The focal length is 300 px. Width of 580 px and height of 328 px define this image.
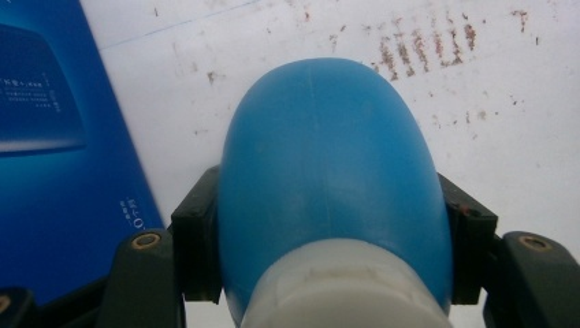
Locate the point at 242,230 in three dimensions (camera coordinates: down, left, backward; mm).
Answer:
(17, 12, -75)

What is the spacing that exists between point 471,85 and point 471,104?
0.53 inches

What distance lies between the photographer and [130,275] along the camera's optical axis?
0.201 feet

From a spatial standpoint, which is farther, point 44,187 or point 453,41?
point 453,41

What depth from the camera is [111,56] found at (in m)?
0.21

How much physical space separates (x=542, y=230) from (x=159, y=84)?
312 mm

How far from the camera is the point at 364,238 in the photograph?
7.0 centimetres

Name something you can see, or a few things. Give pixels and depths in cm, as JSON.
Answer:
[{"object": "bottle", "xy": [328, 185], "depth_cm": 7.3}, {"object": "box", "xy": [62, 149], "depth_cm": 16.7}]

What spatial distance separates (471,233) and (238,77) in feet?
0.59

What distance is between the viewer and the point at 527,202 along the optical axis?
22.5cm

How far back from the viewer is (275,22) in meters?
0.21

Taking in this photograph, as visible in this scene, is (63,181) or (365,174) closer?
(365,174)

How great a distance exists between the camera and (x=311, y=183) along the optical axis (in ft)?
0.24

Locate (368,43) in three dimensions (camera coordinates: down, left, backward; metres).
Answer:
(-0.086, -0.055, -0.208)

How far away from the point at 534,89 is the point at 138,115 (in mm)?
288

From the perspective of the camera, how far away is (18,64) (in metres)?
0.15

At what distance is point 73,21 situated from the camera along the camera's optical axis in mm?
195

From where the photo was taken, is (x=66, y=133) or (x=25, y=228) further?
(x=66, y=133)
